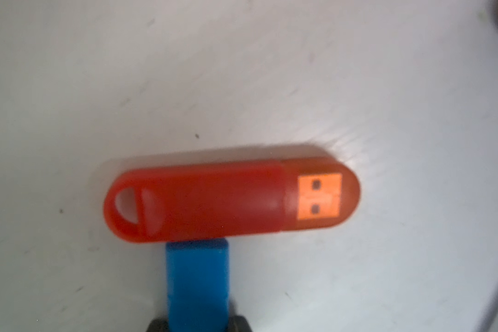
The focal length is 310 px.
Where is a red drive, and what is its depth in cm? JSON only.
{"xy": [223, 196], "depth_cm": 7.4}
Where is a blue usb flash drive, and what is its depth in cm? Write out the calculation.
Location: (197, 289)
Edge pixels: (168, 322), (228, 321)
Apparent size = √((228 − 168)² + (322 − 321)²) = 60 px
Actual size ≈ 1.6 cm
Depth = focal length × actual size ÷ apparent size = 310 × 1.6 ÷ 60 = 8.3 cm
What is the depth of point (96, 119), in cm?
7.3
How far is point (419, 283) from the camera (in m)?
0.09
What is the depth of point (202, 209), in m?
0.07
